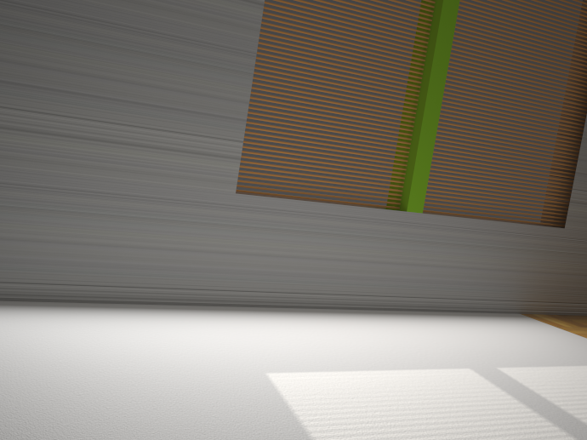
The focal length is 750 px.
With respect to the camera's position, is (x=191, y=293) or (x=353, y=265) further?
(x=353, y=265)

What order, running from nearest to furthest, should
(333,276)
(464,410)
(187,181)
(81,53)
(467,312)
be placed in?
(464,410) < (81,53) < (187,181) < (333,276) < (467,312)

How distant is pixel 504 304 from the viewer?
5593 millimetres

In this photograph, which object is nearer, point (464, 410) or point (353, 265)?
point (464, 410)

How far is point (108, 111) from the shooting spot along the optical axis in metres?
3.82

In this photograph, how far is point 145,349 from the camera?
3.33m

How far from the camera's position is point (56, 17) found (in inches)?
142

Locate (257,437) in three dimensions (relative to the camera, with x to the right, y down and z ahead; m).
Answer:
(-0.13, 0.74, 2.59)

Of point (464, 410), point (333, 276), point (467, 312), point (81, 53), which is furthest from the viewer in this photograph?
point (467, 312)

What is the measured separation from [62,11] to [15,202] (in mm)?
970

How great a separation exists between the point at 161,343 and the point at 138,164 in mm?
1019

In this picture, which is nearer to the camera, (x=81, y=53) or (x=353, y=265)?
(x=81, y=53)

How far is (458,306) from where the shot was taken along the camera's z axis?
536 centimetres

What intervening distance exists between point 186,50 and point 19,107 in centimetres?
94

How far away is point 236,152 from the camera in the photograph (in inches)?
167

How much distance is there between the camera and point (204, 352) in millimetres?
3433

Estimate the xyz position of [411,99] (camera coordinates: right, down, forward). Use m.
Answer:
(0.76, -0.78, 4.92)

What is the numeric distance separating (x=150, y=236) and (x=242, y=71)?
105cm

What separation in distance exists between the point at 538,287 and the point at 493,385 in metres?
2.22

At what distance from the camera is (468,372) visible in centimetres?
386

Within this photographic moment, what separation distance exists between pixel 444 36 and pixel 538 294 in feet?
6.97

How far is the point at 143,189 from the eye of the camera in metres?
3.99

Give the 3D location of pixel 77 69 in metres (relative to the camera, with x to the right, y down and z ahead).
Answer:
(-1.08, -0.76, 3.70)
